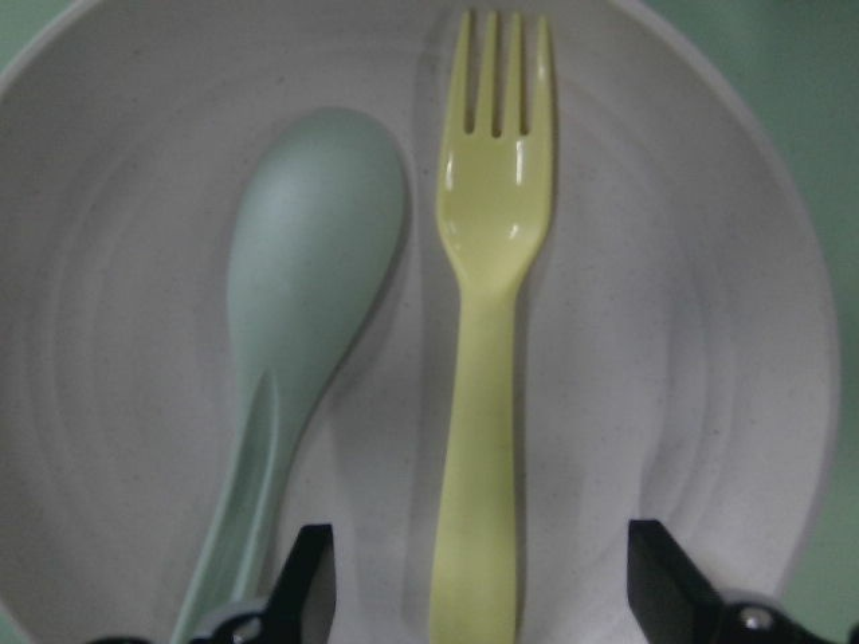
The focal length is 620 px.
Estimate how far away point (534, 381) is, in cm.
15.5
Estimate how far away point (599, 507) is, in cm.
16.1
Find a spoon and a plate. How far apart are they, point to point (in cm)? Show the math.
Spoon: pixel (324, 204), depth ≈ 13.8 cm
Plate: pixel (678, 383), depth ≈ 15.1 cm
Offset in the image plane ≈ 9.3 cm
Depth offset = 15.1 - 13.8 = 1.3 cm
Distance = √(offset in the image plane² + depth offset²) = √(9.3² + 1.3²) = 9.4 cm
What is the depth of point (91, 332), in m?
0.155
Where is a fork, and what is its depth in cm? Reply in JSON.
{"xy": [497, 160], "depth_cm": 13.8}
